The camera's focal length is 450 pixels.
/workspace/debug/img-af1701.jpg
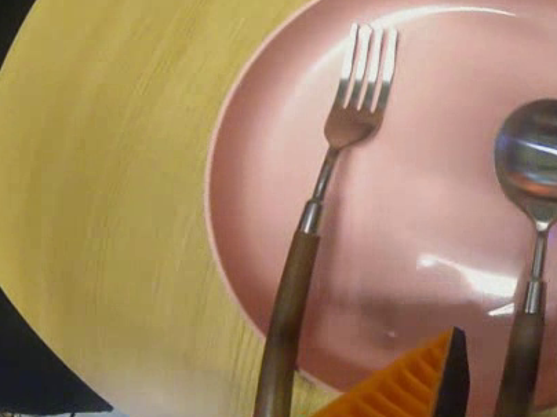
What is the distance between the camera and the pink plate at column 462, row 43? 17.6 cm
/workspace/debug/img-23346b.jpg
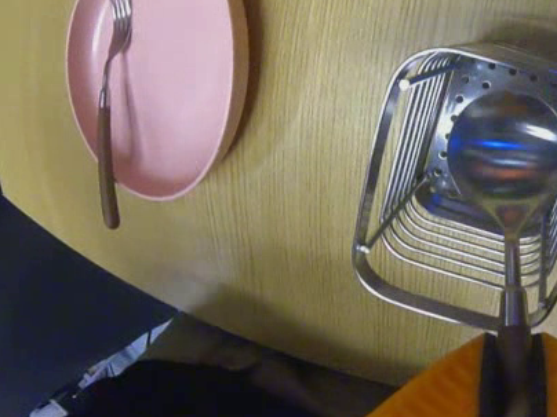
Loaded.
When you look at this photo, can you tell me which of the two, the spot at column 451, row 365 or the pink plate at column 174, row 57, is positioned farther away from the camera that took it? The pink plate at column 174, row 57
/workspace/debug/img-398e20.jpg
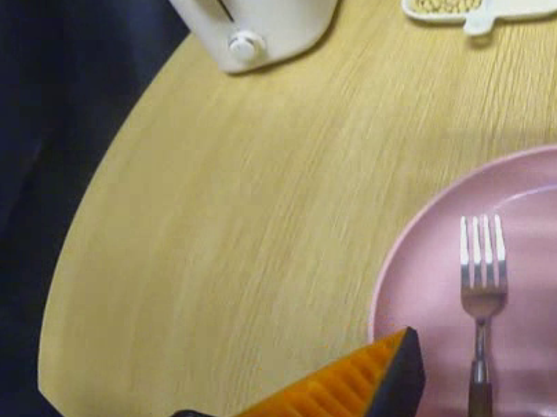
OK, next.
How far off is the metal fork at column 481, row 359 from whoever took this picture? 19.1 cm
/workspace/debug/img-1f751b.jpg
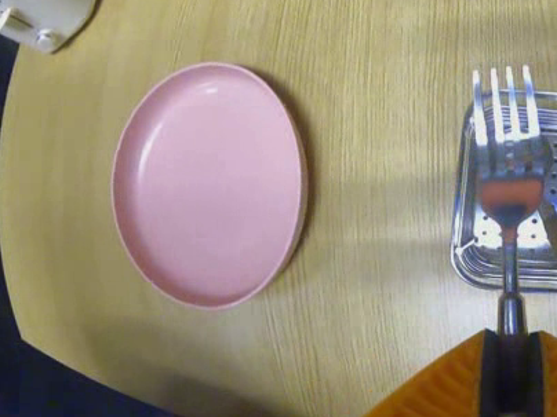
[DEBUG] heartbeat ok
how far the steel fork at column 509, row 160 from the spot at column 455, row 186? 13.7 cm
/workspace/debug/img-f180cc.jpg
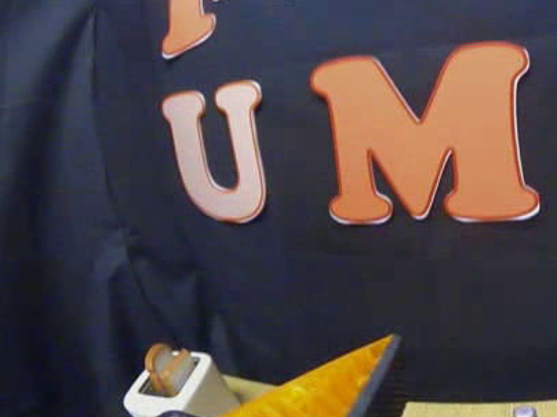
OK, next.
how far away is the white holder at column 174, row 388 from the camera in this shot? 66.9 cm
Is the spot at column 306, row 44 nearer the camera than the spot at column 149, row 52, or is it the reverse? The spot at column 306, row 44
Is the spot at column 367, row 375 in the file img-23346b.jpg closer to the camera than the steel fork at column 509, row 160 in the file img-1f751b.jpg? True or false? False
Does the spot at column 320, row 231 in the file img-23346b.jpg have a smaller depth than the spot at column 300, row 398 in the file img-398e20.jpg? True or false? False
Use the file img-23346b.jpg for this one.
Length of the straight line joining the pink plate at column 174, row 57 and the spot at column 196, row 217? 14.3 cm
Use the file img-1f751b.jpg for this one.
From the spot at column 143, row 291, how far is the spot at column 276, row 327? 15.6 cm
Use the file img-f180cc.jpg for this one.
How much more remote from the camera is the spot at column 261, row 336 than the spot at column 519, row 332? 34.6 cm
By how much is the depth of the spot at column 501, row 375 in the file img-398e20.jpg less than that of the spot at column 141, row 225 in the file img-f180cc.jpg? 91.6 cm
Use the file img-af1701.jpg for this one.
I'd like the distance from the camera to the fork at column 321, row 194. 19.3 cm
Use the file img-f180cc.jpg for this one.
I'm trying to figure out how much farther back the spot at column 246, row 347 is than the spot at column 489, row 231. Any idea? 41.9 cm
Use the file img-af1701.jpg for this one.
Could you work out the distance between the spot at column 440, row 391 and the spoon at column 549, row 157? 9.9 cm
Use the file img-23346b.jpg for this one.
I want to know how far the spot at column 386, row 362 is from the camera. 34.5 cm
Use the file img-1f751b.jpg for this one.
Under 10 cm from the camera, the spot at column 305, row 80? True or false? False
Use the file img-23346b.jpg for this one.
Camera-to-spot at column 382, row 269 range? 29.5 cm
